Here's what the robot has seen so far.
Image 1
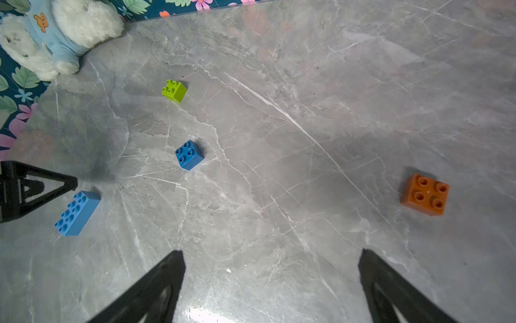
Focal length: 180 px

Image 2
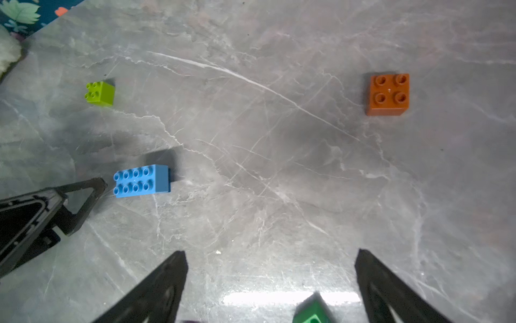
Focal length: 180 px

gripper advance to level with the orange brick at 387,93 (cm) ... 11.5
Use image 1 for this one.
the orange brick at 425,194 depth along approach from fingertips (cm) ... 9.3
